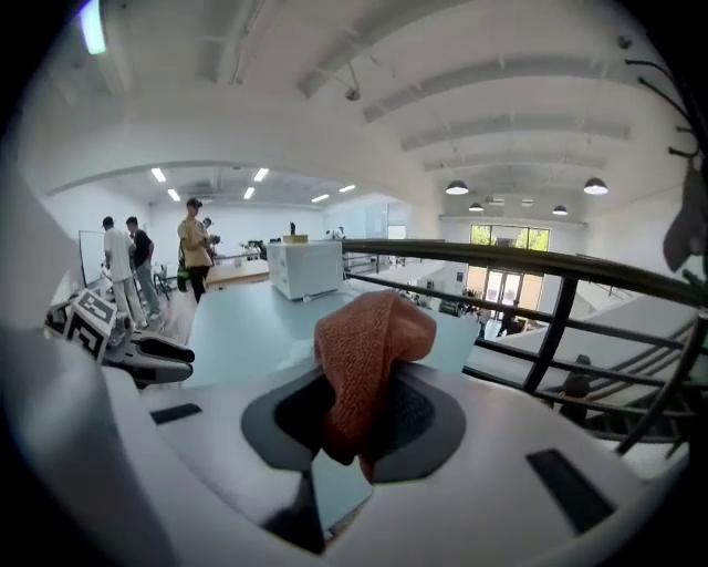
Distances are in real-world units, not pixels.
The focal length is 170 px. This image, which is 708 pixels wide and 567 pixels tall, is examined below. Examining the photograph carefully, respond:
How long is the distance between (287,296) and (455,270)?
7.018 m

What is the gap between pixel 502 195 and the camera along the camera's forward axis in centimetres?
397.4

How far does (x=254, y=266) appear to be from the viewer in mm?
1884

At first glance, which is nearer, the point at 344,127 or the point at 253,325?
the point at 253,325

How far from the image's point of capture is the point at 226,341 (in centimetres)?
43.0

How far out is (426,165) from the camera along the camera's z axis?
4494mm

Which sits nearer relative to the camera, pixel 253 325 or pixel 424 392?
pixel 424 392

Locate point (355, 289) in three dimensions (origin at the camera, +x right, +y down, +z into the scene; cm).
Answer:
(-1.3, 5.4, 94.2)

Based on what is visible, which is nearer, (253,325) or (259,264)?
(253,325)

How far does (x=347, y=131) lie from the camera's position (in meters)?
2.793

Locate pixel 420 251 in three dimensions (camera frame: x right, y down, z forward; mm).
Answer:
(283, -126, 725)

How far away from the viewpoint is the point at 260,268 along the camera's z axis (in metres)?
1.703

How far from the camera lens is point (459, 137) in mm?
2782

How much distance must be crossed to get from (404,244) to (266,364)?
0.732 meters

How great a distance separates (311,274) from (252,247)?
15.455 feet

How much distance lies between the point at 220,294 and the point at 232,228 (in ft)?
17.582

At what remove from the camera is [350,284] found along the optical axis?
3.453 feet
